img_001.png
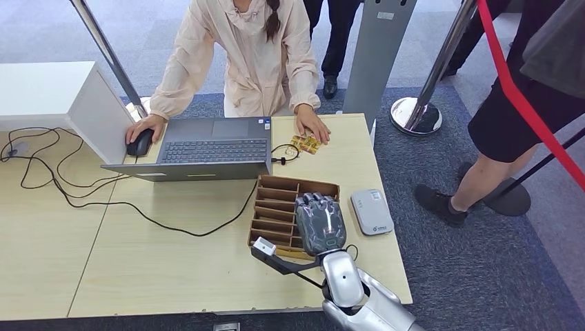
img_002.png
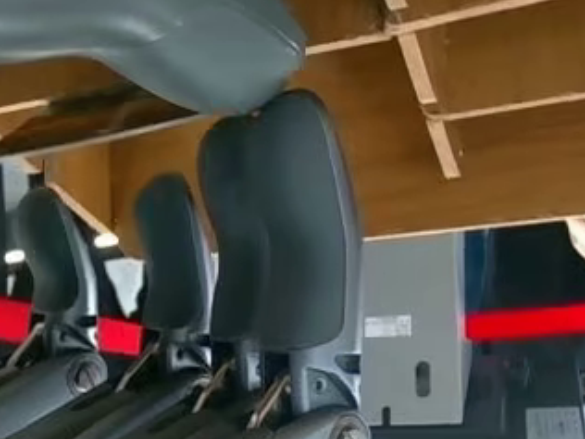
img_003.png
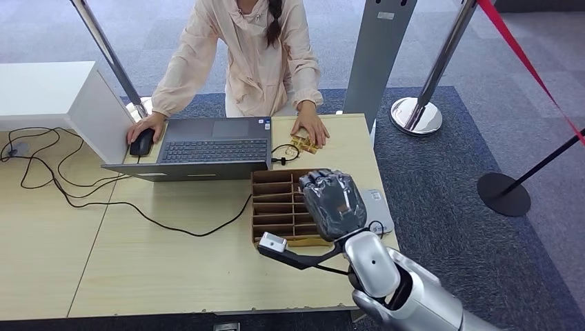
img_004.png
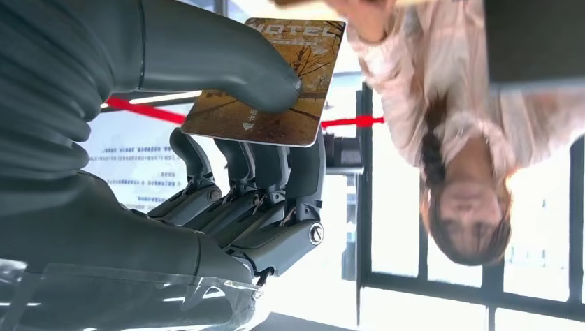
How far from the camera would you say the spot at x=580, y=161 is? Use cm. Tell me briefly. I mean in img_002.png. It's roughly 18.0 centimeters from the lens.
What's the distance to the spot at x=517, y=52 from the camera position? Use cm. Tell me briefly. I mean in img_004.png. I'd say 15.9 centimeters.
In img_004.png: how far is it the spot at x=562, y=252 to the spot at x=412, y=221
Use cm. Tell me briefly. Close to 127.0 centimeters.
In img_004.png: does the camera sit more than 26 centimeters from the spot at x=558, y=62 no
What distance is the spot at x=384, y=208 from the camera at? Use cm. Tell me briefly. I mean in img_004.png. 334.7 centimeters from the camera.
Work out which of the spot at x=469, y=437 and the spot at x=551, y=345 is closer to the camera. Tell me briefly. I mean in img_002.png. The spot at x=469, y=437.
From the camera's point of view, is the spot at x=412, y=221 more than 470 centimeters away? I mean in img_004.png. no
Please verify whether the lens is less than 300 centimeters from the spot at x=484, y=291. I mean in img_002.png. yes
